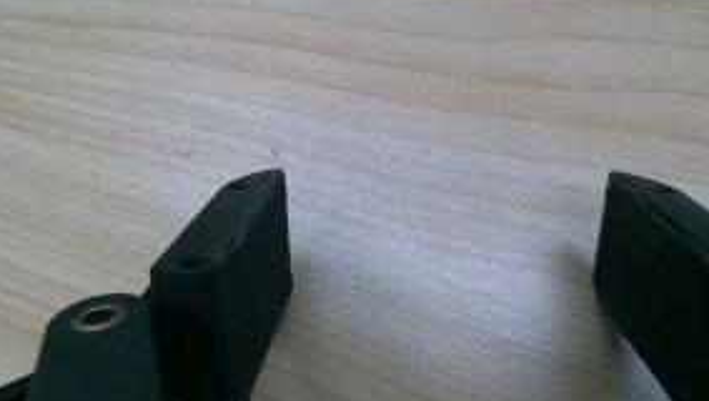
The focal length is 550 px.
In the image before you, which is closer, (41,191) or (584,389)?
(584,389)

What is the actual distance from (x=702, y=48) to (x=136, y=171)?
0.138 meters

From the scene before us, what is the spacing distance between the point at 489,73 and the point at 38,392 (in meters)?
0.109

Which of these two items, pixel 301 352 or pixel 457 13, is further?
pixel 457 13

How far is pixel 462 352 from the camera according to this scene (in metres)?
0.099

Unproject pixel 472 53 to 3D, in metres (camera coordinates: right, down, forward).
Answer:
(0.029, -0.036, 0.132)

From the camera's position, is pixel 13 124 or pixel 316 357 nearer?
pixel 316 357

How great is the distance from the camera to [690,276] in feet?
0.216

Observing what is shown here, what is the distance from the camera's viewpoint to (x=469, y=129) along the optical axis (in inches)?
4.80

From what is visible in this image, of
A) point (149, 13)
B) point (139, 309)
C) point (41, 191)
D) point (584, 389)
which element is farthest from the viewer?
point (149, 13)

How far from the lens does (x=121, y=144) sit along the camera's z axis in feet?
0.414

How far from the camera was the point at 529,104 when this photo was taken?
12.4cm

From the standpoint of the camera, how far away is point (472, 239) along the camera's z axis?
10.9 centimetres

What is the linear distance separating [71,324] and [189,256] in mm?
14

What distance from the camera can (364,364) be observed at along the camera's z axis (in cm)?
9.9

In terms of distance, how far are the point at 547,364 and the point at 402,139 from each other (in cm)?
5.6

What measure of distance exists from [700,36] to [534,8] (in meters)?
0.042

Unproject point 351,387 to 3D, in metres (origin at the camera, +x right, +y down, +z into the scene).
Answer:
(0.000, 0.033, 0.097)

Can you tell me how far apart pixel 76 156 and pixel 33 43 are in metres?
0.040

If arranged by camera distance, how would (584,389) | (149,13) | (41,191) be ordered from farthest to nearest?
(149,13) > (41,191) > (584,389)

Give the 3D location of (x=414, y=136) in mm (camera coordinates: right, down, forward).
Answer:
(14, -14, 122)

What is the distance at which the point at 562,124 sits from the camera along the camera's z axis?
0.121m

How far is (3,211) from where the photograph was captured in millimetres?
120
